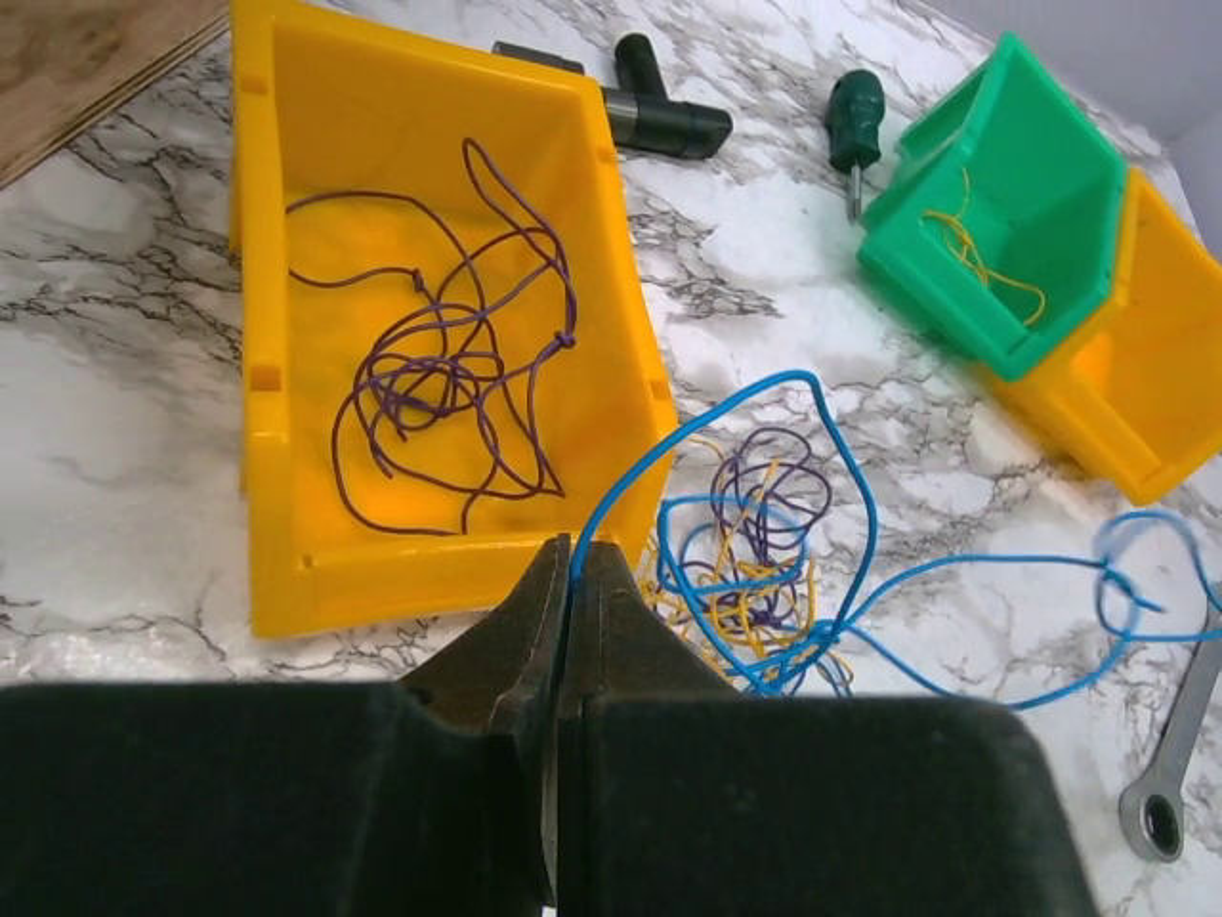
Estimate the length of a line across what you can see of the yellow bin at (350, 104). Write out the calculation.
Actual size ≈ 18.0 cm
Edge pixels: (440, 42), (467, 607)
Apparent size = √((467 - 440)² + (607 - 42)²) = 566 px
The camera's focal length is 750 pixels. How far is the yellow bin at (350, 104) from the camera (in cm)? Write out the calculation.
Distance = focal length · actual size / apparent size = 750 · 18.0 / 566 = 23.9 cm
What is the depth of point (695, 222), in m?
0.383
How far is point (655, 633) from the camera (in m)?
0.097
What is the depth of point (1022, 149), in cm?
48.5
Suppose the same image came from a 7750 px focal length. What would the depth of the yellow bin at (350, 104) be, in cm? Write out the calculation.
Distance = focal length · actual size / apparent size = 7750 · 18.0 / 566 = 246.5 cm
